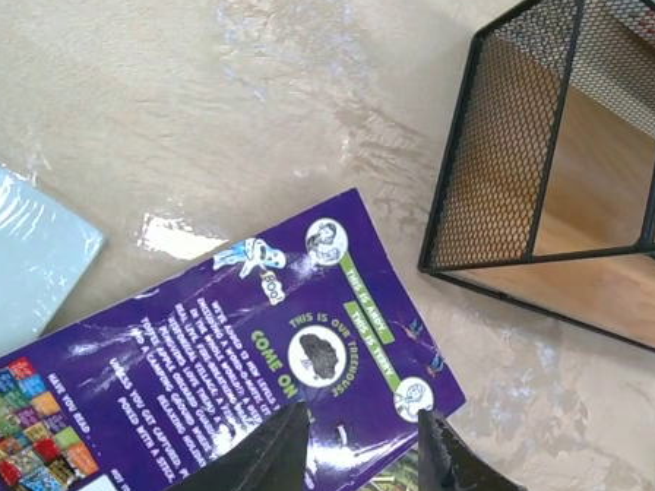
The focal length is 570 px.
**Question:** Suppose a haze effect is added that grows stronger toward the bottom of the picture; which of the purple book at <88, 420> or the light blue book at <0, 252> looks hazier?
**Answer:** the purple book

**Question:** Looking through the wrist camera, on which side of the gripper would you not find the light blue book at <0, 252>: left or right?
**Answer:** right

